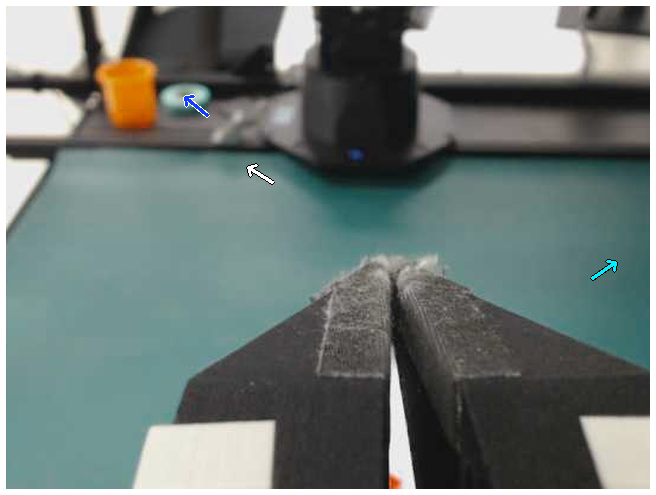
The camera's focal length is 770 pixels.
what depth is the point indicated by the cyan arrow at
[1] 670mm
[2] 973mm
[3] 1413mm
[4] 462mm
[1]
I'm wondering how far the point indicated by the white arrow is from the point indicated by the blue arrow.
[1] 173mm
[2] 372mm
[1]
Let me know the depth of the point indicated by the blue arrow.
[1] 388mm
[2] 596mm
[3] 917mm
[3]
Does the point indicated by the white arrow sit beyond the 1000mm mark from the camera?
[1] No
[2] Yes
[1]
